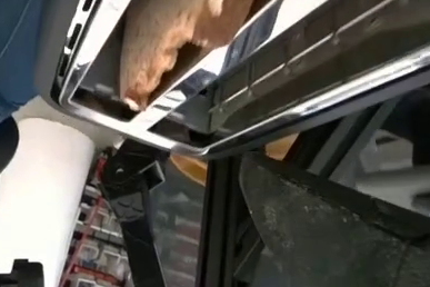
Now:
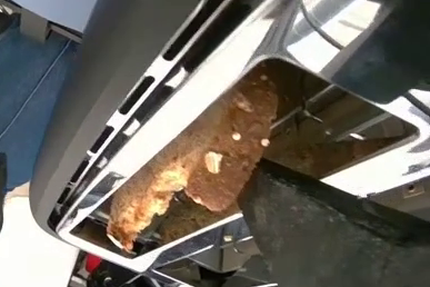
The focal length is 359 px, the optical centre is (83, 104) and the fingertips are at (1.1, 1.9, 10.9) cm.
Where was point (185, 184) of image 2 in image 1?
[191, 33]
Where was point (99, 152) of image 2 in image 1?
[89, 10]
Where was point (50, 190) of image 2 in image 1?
[48, 59]
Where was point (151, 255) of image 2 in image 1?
[157, 103]
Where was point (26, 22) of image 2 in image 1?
out of view
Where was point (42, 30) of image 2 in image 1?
out of view
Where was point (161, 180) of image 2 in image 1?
[168, 38]
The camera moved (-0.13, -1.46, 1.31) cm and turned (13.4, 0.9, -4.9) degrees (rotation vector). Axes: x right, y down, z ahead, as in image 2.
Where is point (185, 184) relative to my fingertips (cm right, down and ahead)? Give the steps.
Same point in image 1: (191, 33)
Lens distortion: small
Corrected for the turn = (191, 33) rotated by (-13.4, -0.9, 4.9) degrees = (185, 127)
Parallax in y = 127 - 184 = -57 px
Pixels from centre = 127 - 104 = 23 px
Depth = (focal length * move down - pixels from centre * move ahead) / parallax = (359 * (-1.46) - 23 * 1.31) / (-57) = (-524.14 - 30.13) / (-57) = -554.27 / (-57) = 9.7 cm
Right of the camera = (x - centre x) * depth / focal length = (185 - 83) * 9.7 / 359 = 2.8 cm
Down from the camera = (y - centre y) * depth / focal length = (184 - 104) * 9.7 / 359 = 2.2 cm
From the fingertips = (right, down, depth) - fingertips = (2.8, 2.2, 9.7) - (1.1, 1.9, 10.9) = (1.7, 0.3, -1.2) cm
Would the fingertips close on that exact spot? yes
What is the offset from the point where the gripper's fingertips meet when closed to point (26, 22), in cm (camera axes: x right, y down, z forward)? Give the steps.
Same point in image 1: out of view, so can't triangulate
Depth by eye: about 32.3 cm
Right of the camera = (x - centre x) * depth / focal length = (26 - 83) * 32.3 / 359 = -5.1 cm
Down from the camera = (y - centre y) * depth / focal length = (22 - 104) * 32.3 / 359 = -7.4 cm
From the fingertips = (right, down, depth) - fingertips = (-5.1, -7.4, 32.3) - (1.1, 1.9, 10.9) = (-6.2, -9.3, 21.4) cm
Would the fingertips close on that exact spot? no
